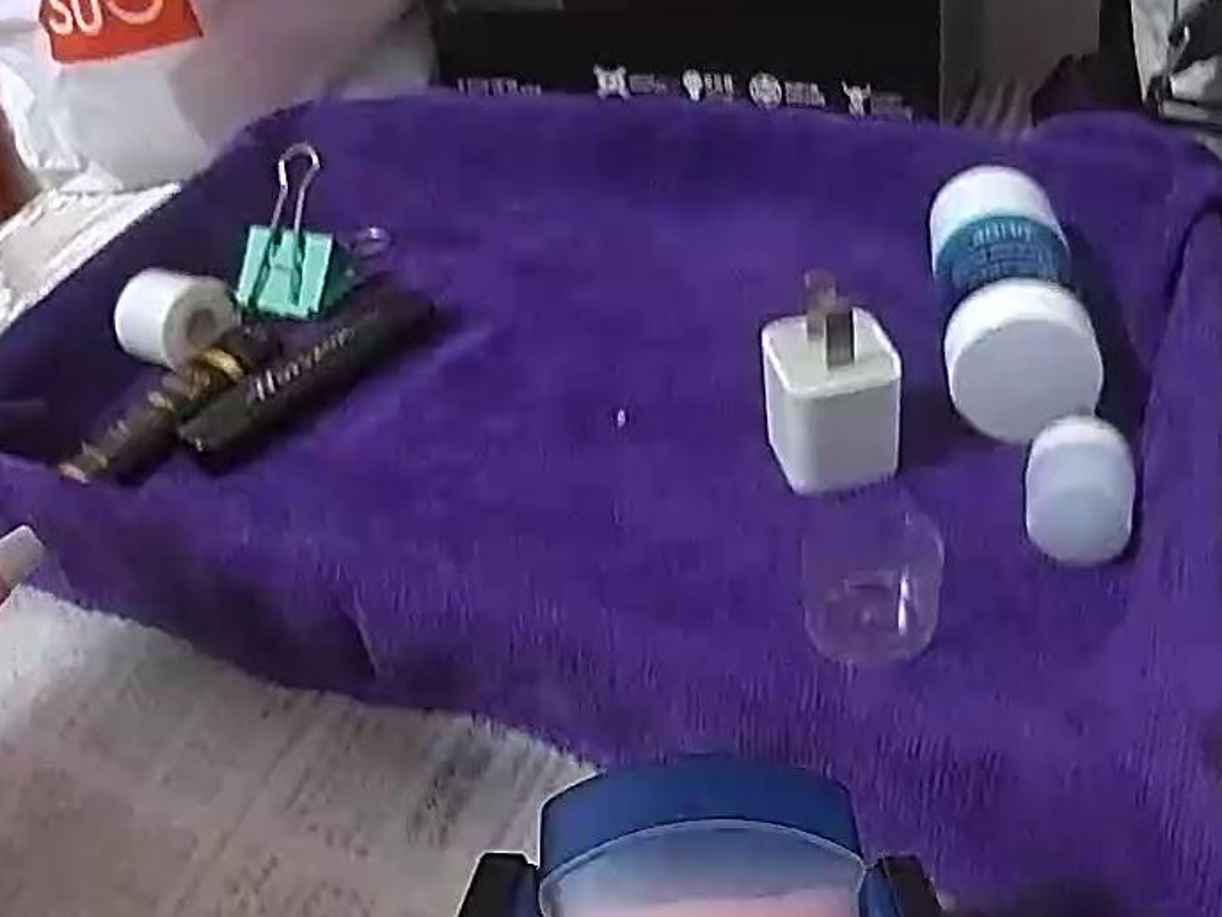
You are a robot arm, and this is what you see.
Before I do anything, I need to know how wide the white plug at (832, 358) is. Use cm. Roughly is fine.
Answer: about 3 centimetres
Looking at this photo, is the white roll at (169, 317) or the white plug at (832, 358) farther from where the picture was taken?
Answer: the white roll
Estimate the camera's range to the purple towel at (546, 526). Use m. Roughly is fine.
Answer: about 0.24 metres
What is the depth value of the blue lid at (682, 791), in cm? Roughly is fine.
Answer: about 12 centimetres
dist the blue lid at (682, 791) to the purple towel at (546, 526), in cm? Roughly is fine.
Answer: about 13 centimetres
